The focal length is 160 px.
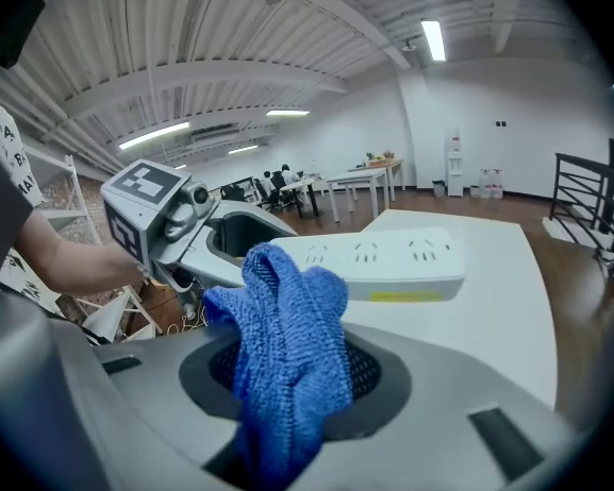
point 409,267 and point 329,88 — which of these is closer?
point 409,267

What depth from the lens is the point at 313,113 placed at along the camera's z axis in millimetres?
3733

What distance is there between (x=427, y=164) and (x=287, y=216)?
3354 millimetres

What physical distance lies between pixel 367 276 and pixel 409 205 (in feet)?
10.547

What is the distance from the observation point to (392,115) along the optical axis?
8.952 ft

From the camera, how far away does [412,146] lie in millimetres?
2812

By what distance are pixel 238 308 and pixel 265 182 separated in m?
4.386

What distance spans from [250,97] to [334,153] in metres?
2.569

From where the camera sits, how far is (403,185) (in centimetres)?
335.2

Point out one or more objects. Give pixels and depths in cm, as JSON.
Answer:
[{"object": "power strip", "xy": [379, 259], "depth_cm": 9.2}, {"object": "cloth", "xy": [288, 349], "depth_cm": 5.4}]

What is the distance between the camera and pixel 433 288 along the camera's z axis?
0.230ft

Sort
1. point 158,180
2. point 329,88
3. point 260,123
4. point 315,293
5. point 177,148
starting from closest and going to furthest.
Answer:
1. point 315,293
2. point 158,180
3. point 329,88
4. point 177,148
5. point 260,123

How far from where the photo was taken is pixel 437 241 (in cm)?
8.5

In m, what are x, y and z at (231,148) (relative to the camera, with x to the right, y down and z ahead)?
(-2.456, -3.191, 4.370)

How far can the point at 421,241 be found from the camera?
89mm

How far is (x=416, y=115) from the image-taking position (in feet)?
7.618

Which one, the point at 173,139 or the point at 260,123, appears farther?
the point at 260,123

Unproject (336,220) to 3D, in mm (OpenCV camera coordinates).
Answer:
(531, -440, 2797)
